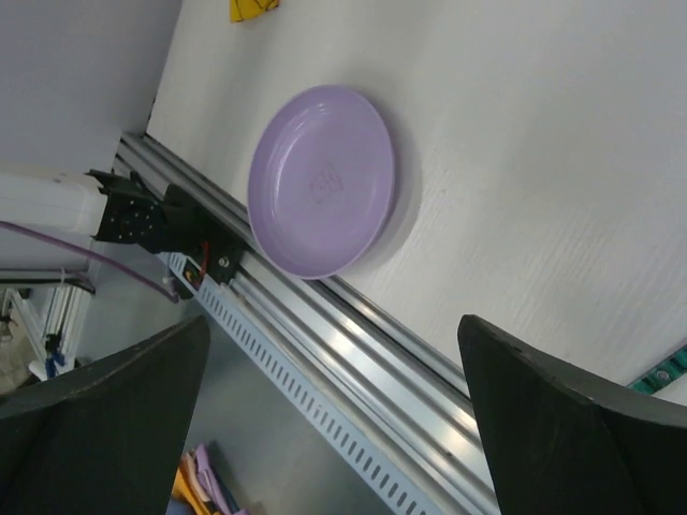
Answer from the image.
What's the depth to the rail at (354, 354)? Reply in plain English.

The rail at (354, 354) has a depth from the camera of 42.5 cm.

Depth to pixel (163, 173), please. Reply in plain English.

The camera sees pixel (163, 173) at a depth of 65.8 cm.

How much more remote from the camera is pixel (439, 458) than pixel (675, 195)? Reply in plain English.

From the viewpoint, pixel (439, 458) is farther than pixel (675, 195) by approximately 9.7 cm.

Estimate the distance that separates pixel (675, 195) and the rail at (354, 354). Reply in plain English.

Pixel (675, 195) and the rail at (354, 354) are 29.1 cm apart.

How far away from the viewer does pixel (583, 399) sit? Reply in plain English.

From the viewpoint of this photo, pixel (583, 399) is 7.6 cm away.

